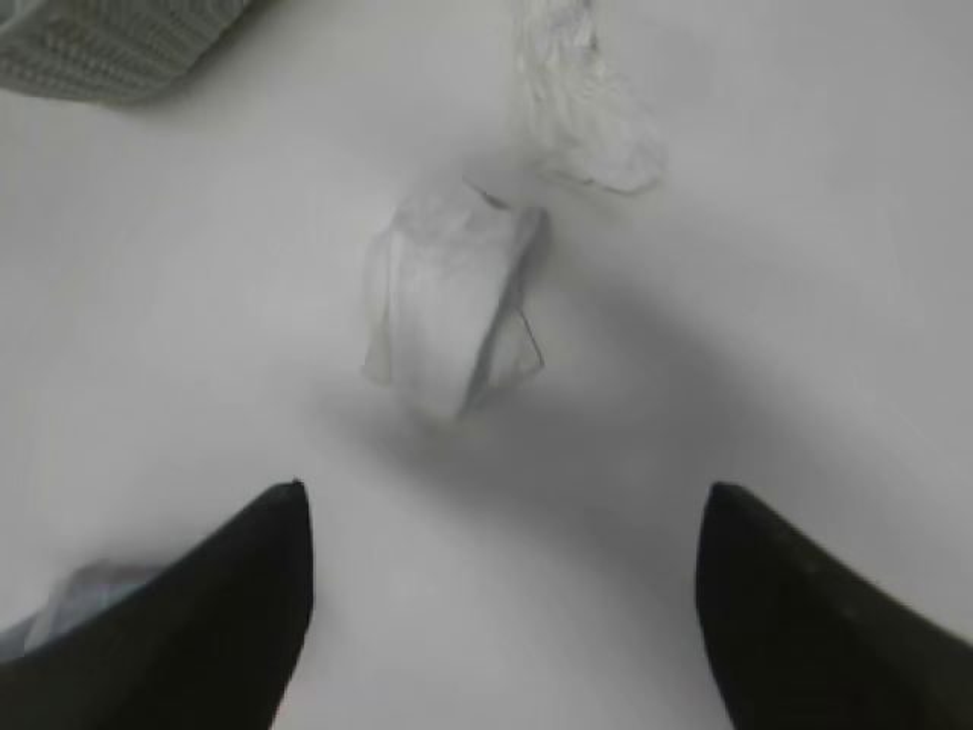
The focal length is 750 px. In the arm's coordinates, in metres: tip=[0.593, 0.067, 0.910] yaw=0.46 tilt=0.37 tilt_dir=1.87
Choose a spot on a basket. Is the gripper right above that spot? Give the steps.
Basket: pixel (110, 52)
Where the gripper would land: (470, 434)
Error right in the image ~ -0.097 m
Error up in the image ~ 0.105 m
Image right, in the arm's axes = (cos(yaw), sin(yaw)) = (cos(0.46), sin(0.46)) = (0.896, 0.444)
Image up, in the arm's axes = (-sin(yaw), cos(yaw)) = (-0.444, 0.896)
Move = error right * image right + error up * image up = -0.097 * (0.896, 0.444) + 0.105 * (-0.444, 0.896) = (-0.134, 0.051) m
Target = tip + move = (0.593, 0.067) + (-0.134, 0.051) = (0.459, 0.118) m
Distance to move = sqrt((-0.134)**2 + 0.051**2) = 0.143 m
Lined up (within 0.02 m)? 0.143 >= 0.02, so no
